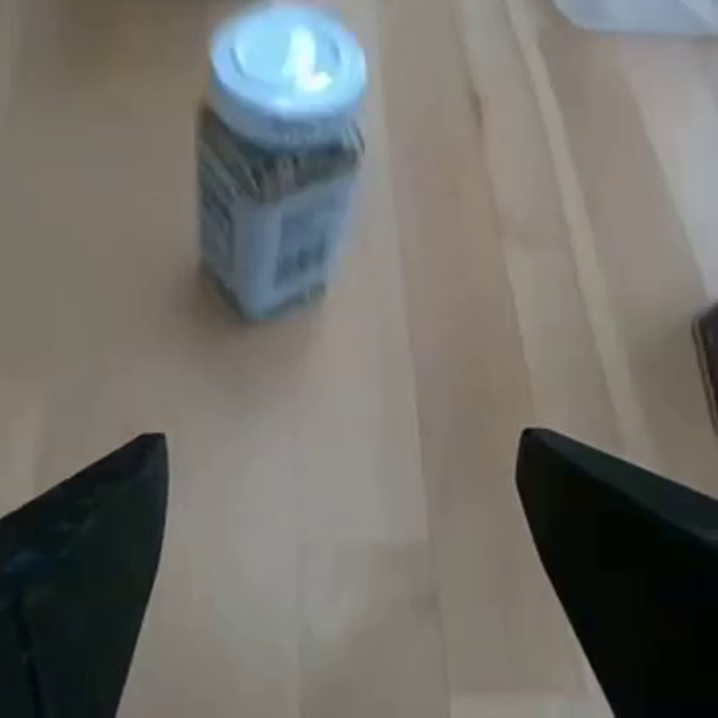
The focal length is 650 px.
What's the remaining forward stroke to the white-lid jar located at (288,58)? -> I'd say 3.9 inches.
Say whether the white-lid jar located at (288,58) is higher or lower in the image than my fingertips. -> In the image, the white-lid jar located at (288,58) appears higher than the fingertips.
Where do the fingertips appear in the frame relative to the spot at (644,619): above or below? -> The fingertips appear above the spot at (644,619) in the frame.
